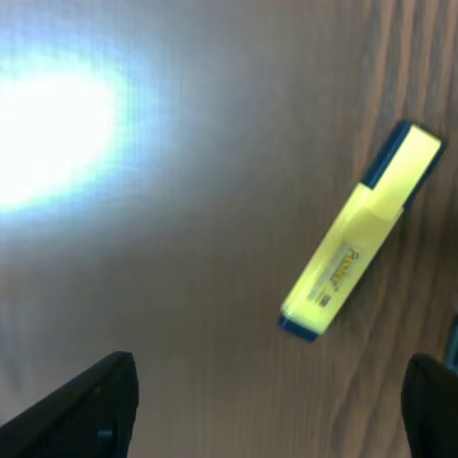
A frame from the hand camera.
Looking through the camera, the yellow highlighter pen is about 18.5 centimetres away.
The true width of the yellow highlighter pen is 2.5 centimetres.
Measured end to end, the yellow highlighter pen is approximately 11.5 centimetres.
